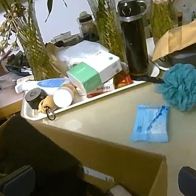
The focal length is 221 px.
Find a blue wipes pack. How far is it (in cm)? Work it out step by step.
Location: (150, 123)
Edge pixels: (134, 123), (167, 124)
Apparent size = √((167 - 134)² + (124 - 123)²) = 33 px
True size ≈ 7.6 cm
Distance from the camera = focal length × true size / apparent size = 221 × 7.6 / 33 = 50.9 cm
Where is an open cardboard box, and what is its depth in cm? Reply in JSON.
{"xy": [125, 160], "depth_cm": 24.6}
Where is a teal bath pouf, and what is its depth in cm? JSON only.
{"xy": [186, 86], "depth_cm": 46.7}
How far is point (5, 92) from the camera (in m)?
1.005
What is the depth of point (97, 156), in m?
0.269
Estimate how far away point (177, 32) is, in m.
0.611
